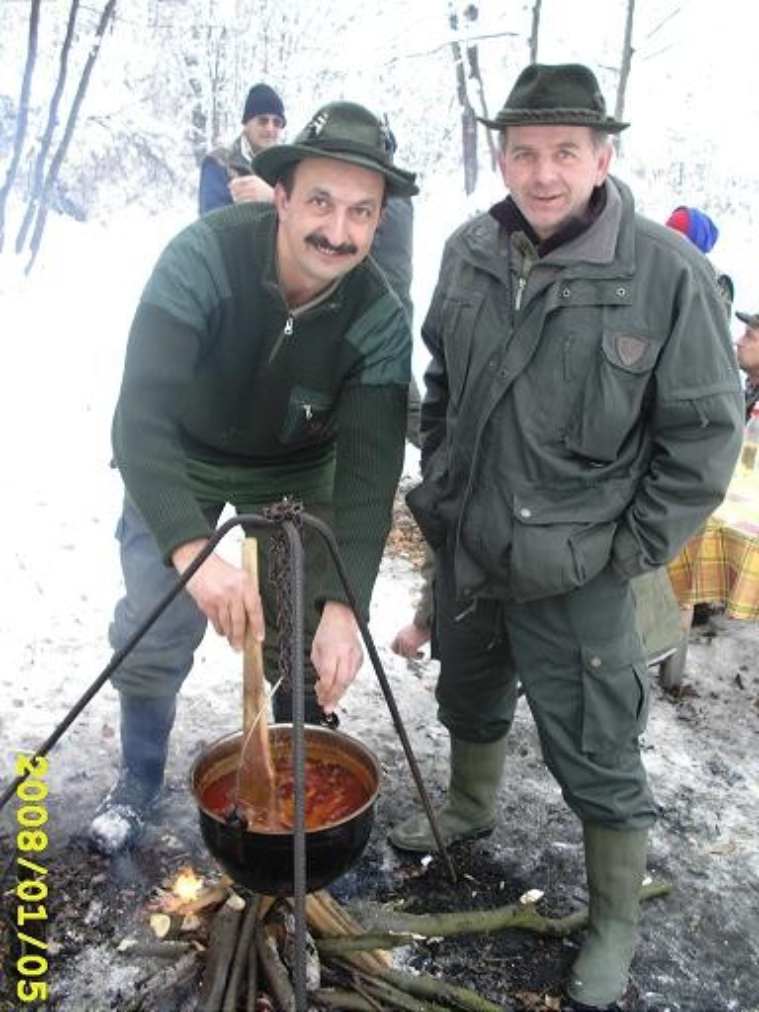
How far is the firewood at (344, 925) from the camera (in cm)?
268.9
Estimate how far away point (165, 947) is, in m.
2.594
